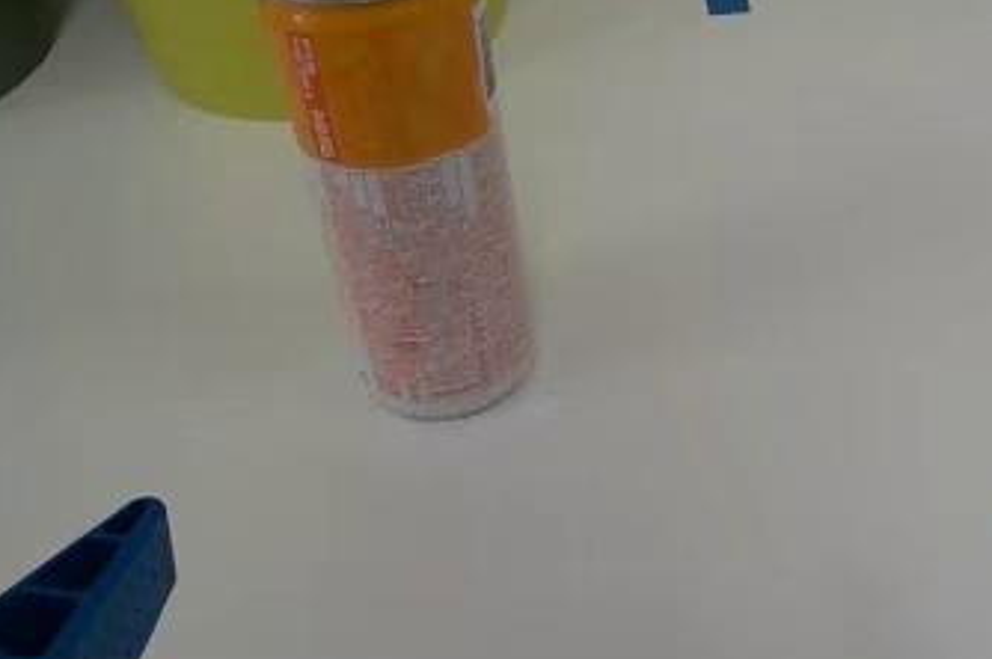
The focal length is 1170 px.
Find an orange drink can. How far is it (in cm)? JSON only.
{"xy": [384, 51], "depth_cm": 25.6}
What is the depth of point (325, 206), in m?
0.290
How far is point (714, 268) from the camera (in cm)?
37.4
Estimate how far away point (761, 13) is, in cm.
51.7
